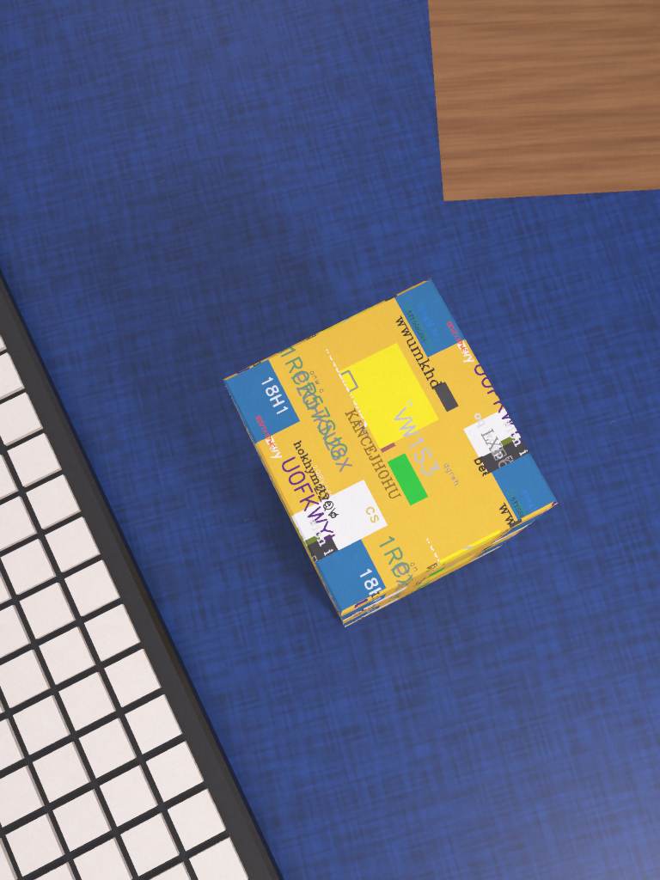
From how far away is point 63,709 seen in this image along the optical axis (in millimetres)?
374

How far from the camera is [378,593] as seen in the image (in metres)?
0.28

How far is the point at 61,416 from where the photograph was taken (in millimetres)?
400

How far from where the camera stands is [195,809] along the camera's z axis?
14.26 inches

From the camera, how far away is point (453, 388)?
28.7cm

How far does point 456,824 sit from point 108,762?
134mm

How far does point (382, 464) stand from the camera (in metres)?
0.28

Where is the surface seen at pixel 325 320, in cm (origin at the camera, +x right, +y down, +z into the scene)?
(-0.2, -5.1, 42.0)

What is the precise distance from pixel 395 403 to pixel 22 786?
0.21m

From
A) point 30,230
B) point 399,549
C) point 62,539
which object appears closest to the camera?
point 399,549

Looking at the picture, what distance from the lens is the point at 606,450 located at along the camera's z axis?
1.328ft

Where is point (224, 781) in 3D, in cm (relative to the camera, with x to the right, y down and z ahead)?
(-3.9, 12.7, 36.7)

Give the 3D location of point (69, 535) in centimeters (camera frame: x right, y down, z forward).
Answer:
(-10.2, 3.8, 38.5)

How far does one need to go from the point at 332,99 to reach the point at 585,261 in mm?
135

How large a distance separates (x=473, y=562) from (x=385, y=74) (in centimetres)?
22.2

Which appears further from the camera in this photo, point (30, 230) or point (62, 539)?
point (30, 230)

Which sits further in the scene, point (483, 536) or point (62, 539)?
point (62, 539)

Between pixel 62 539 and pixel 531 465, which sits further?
pixel 62 539

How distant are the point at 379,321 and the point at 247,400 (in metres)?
0.05

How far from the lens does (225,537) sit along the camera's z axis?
0.40 metres

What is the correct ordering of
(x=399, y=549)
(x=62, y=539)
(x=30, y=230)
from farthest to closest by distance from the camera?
(x=30, y=230) > (x=62, y=539) > (x=399, y=549)

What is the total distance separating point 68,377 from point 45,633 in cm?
10.8

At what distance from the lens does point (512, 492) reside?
11.00 inches
